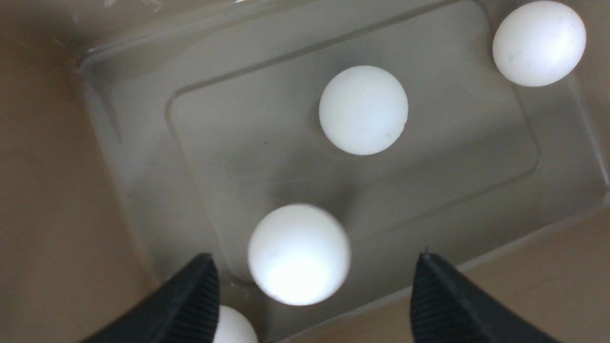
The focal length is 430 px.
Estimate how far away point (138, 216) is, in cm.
20.1
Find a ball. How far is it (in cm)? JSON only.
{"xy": [363, 100], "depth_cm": 18.0}
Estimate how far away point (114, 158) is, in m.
0.20
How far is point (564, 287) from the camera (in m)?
0.19
